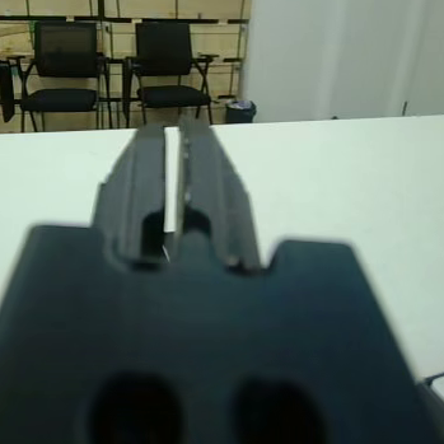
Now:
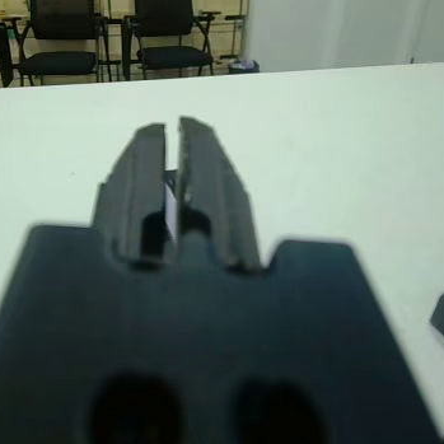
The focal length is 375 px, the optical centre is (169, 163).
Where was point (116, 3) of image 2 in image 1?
[118, 44]
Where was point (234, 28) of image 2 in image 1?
[232, 70]
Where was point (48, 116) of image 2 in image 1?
[42, 166]
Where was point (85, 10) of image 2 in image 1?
[88, 50]
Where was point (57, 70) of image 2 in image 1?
[58, 107]
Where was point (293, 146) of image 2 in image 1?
[281, 205]
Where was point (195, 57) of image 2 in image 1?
[193, 97]
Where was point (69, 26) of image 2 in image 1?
[71, 64]
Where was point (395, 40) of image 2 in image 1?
[388, 84]
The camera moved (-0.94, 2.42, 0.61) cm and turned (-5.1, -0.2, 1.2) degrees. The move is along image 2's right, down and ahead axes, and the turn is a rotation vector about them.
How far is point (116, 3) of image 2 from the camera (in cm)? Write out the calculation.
Match in image 1: (118, 44)
Lens distortion: small
With the camera's turn undone = (118, 44) rotated by (5.1, 0.2, -1.2) degrees = (115, 7)
Disparity in y = 7 - 3 = 4 px, too small to triangulate
Depth ≈ 262.7 cm
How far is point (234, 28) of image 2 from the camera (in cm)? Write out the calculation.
Match in image 1: (232, 70)
Lens distortion: small
With the camera's turn undone = (232, 70) rotated by (5.1, 0.2, -1.2) degrees = (233, 32)
Disparity in y = 32 - 28 = 4 px, too small to triangulate
Depth ≈ 273.8 cm
